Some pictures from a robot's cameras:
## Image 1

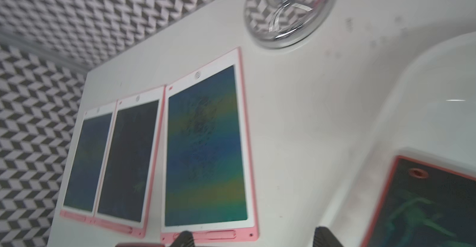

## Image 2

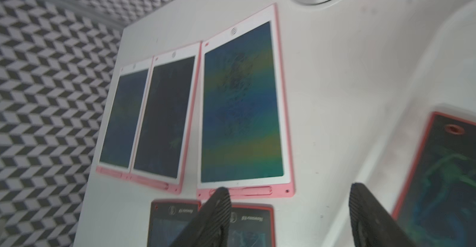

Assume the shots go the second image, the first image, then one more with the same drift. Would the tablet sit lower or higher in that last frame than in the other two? lower
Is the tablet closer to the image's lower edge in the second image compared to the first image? no
